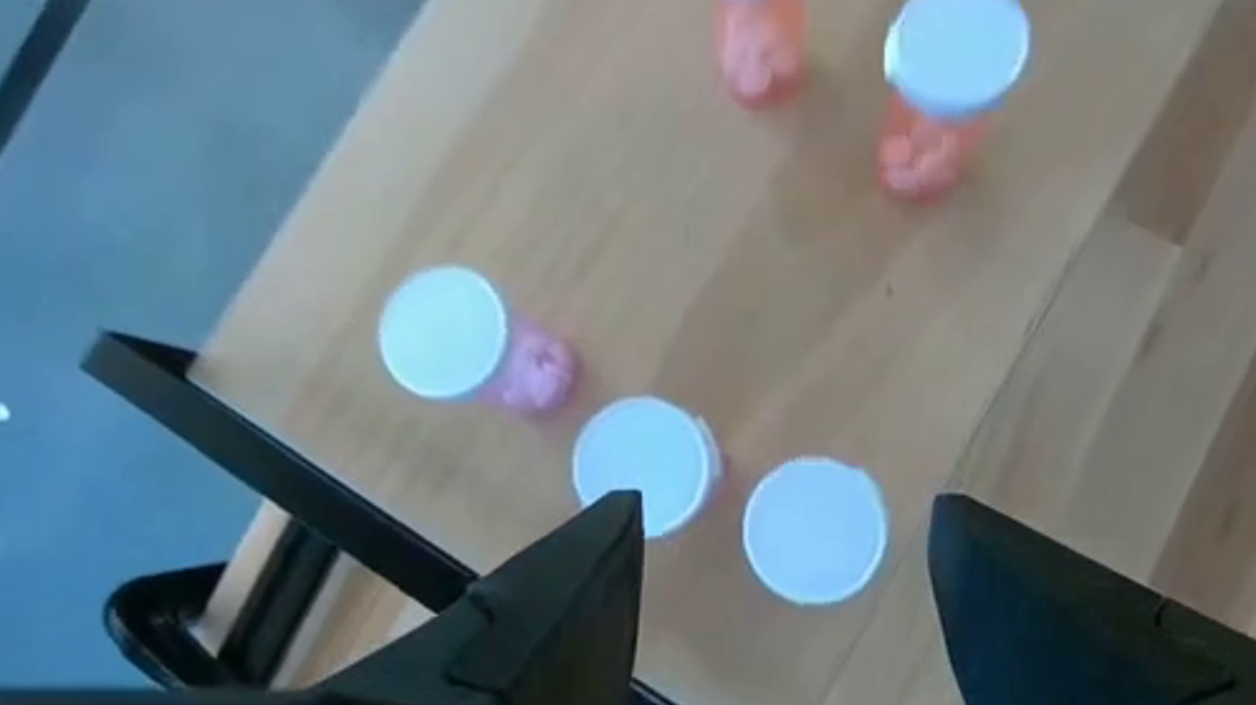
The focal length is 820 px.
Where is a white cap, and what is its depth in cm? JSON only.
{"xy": [815, 509], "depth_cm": 15.0}
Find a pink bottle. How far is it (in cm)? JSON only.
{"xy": [466, 349], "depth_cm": 15.9}
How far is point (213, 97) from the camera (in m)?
1.363
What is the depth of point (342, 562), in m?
0.377
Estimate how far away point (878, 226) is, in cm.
21.8
